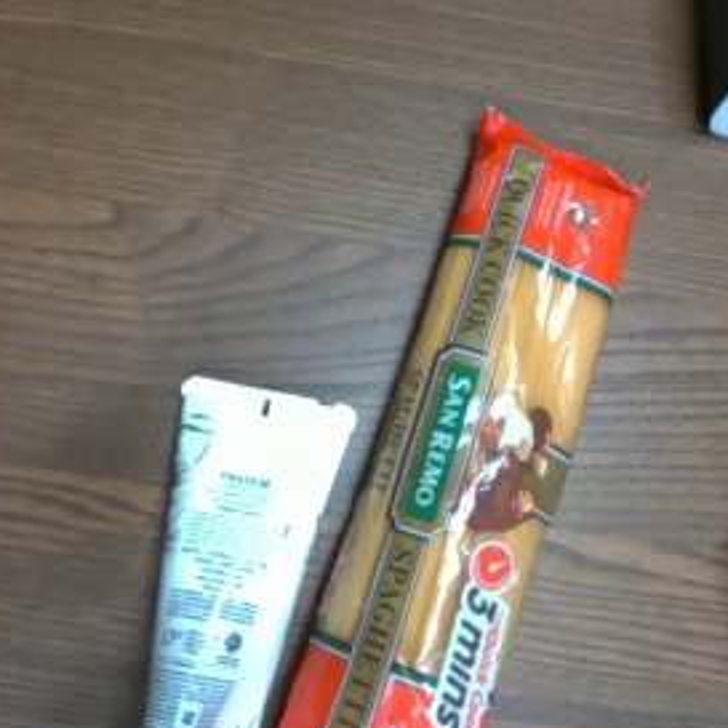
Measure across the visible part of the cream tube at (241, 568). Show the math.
True size ≈ 5.7 cm
Endpoints: (162, 560), (303, 576)
Size in the image = √((303 − 162)² + (576 − 560)²) = 142 px
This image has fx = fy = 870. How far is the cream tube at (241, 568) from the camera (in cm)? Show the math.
Distance from the camera = focal length × true size / size in the image = 870 × 5.7 / 142 = 34.9 cm
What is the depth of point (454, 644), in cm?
33.3
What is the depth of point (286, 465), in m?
0.366
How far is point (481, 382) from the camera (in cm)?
35.8
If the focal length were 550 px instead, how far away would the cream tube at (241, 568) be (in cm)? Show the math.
Distance from the camera = focal length × true size / size in the image = 550 × 5.7 / 142 = 22.1 cm
